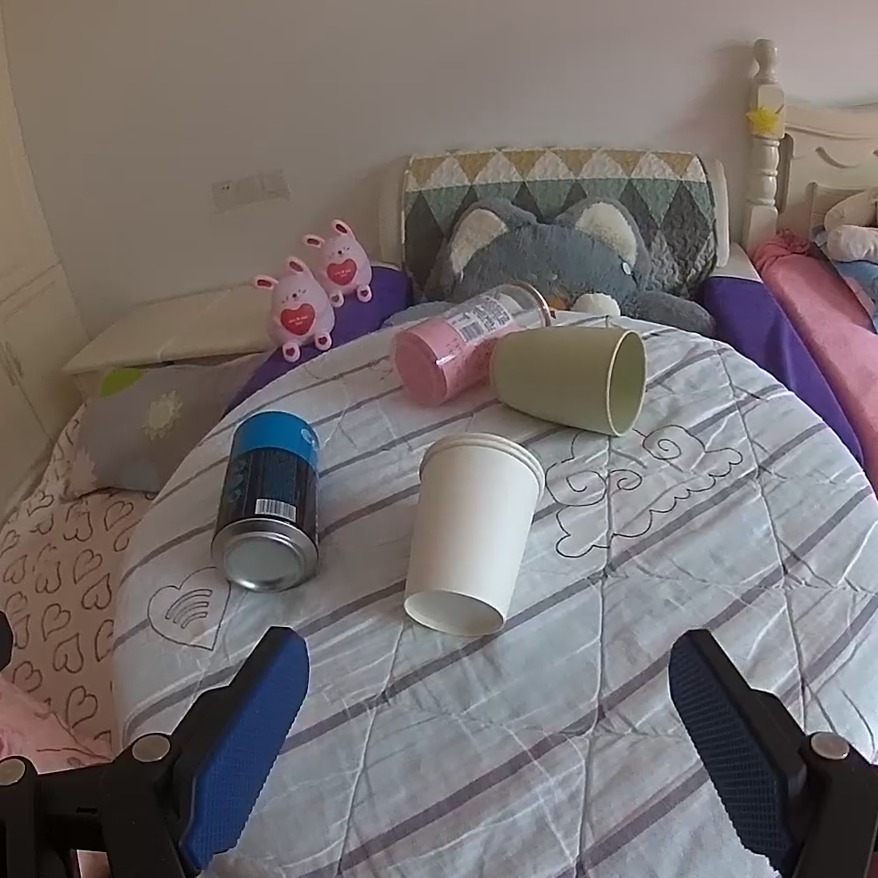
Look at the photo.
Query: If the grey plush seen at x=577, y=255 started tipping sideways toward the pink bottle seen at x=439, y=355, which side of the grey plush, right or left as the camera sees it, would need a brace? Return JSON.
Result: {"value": "left"}
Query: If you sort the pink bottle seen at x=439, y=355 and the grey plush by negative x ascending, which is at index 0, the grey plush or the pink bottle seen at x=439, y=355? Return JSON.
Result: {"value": "the grey plush"}
